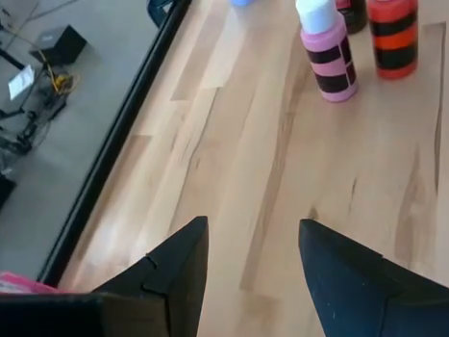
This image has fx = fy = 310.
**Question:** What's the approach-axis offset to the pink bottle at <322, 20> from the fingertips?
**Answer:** 6.0 inches

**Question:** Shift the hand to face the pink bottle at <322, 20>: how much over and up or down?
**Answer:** Right: 2.3 inches, up: 3.3 inches

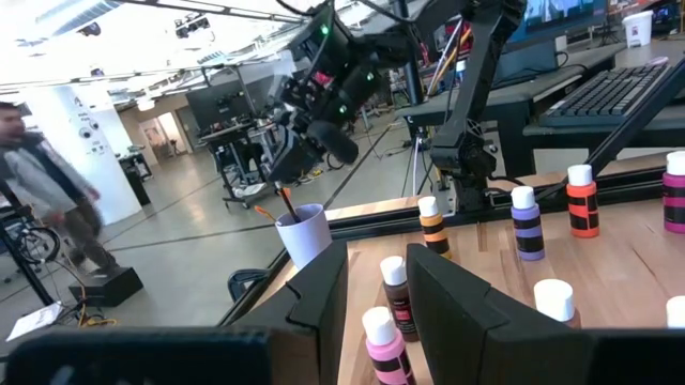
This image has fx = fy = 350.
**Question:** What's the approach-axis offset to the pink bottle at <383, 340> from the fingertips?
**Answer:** 5.6 inches

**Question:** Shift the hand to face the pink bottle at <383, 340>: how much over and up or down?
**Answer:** Right: 0.9 inches, down: 6.5 inches

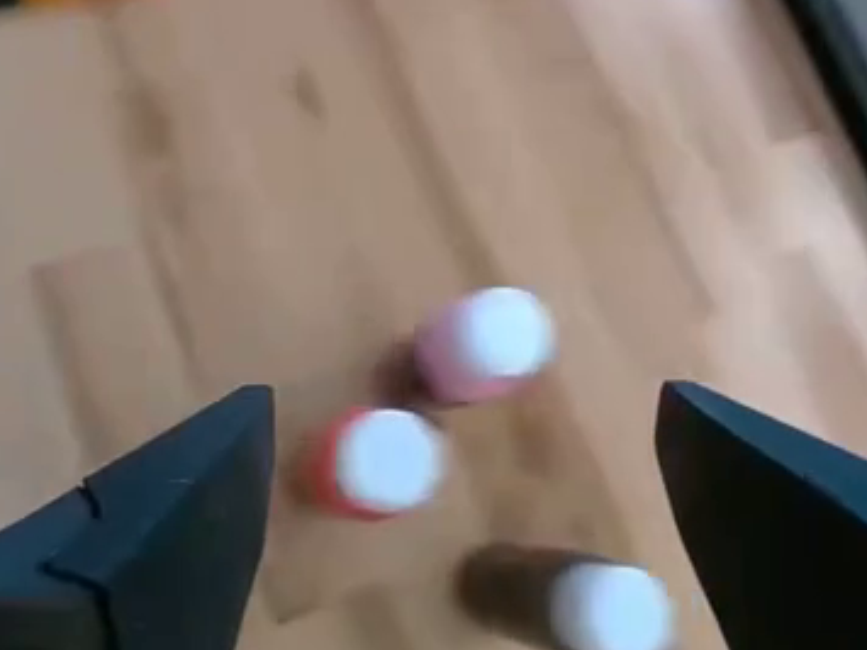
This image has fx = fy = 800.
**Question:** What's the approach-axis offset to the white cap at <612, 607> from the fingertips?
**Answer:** 3.0 inches

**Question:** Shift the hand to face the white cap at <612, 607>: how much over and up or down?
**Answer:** Right: 1.8 inches, down: 4.1 inches

